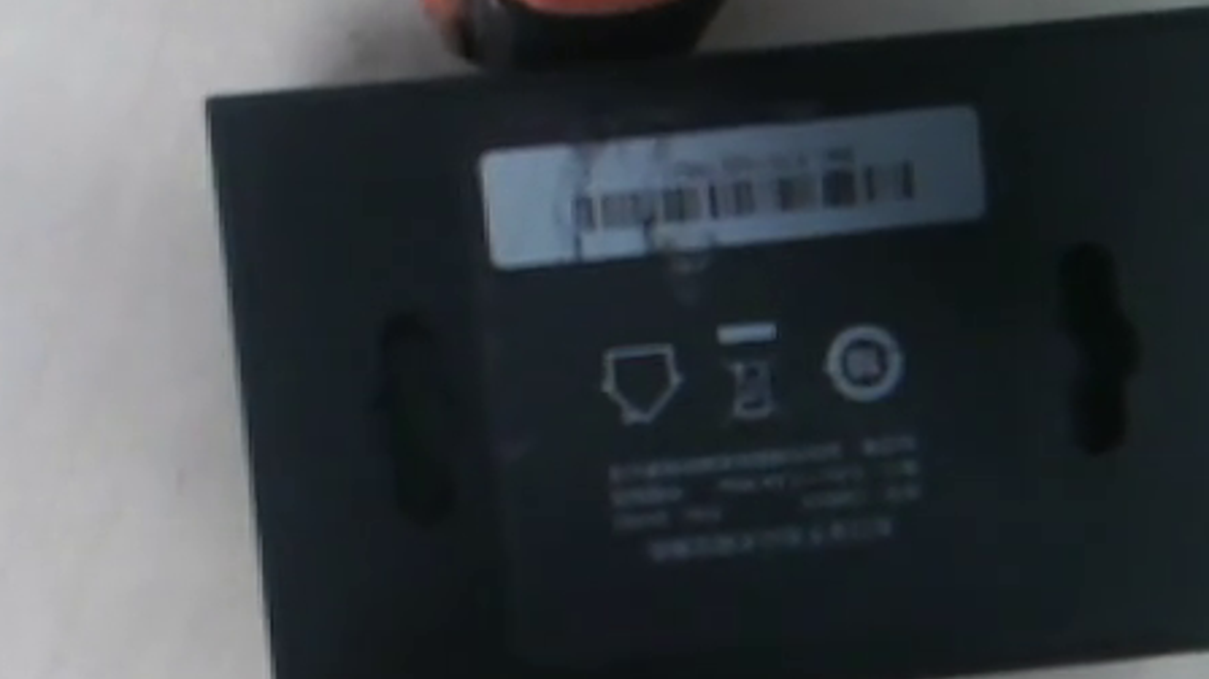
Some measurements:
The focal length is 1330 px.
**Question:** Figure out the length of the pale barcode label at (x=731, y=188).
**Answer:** About 36 millimeters.

